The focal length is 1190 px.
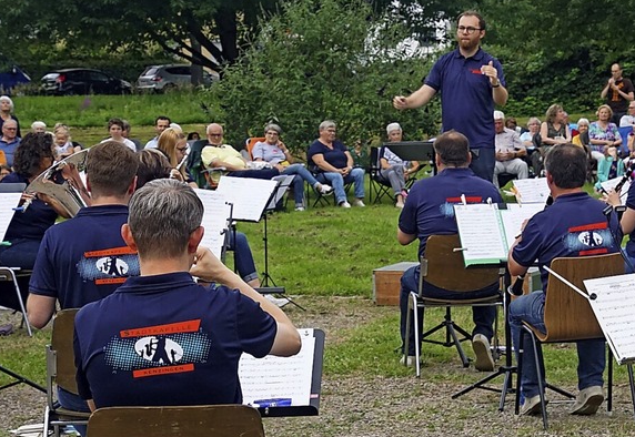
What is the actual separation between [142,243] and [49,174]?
139 inches

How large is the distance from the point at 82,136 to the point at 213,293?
2325cm

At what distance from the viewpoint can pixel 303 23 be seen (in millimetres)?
18479

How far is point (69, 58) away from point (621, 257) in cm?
3699

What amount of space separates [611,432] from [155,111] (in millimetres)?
24214

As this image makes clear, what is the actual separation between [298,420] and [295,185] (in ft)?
30.9

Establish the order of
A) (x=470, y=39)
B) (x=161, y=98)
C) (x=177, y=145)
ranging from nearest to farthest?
(x=470, y=39)
(x=177, y=145)
(x=161, y=98)

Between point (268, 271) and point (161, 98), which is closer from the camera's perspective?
point (268, 271)

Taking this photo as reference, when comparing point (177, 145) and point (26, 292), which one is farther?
point (177, 145)

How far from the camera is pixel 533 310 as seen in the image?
6423mm

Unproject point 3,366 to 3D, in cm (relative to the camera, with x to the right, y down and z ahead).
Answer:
(-214, 101, 809)

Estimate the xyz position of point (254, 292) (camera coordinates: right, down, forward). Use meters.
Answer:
(-0.20, 0.24, 3.86)

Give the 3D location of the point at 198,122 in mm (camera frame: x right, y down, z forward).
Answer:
(-2829, -2276, 28175)

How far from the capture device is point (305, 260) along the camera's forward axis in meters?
12.4

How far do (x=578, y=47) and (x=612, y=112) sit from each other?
12367 mm

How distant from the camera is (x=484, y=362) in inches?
302

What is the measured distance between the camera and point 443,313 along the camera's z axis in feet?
31.2

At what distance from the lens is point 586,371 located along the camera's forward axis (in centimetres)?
659

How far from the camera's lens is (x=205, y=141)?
55.9 feet

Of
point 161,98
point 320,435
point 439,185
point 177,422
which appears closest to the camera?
point 177,422

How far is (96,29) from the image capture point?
30.8 m

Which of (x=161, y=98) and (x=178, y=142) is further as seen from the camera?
(x=161, y=98)

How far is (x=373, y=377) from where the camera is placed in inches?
301
